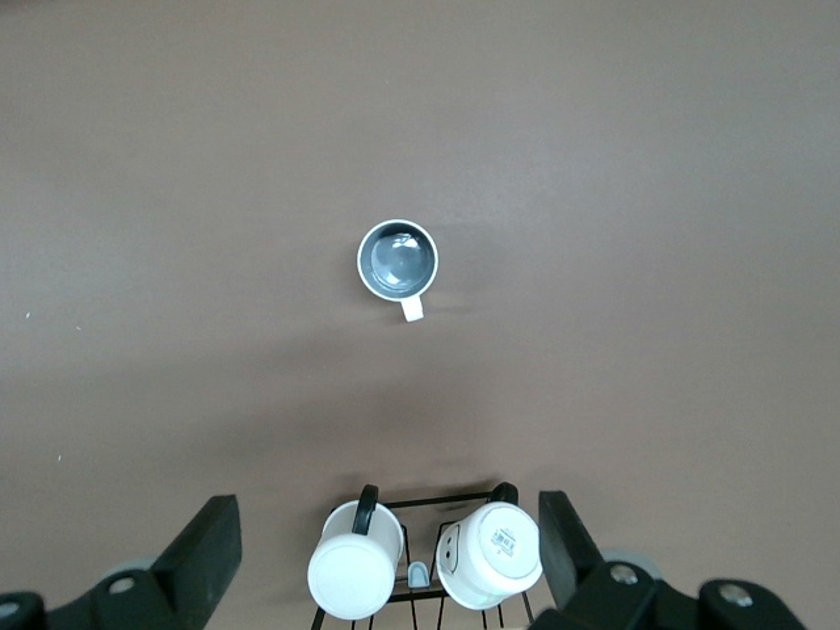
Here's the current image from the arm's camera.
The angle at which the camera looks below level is 83 degrees.
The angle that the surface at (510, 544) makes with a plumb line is 48 degrees.
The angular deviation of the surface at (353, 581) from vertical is 86 degrees.
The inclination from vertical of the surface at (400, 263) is 86 degrees.
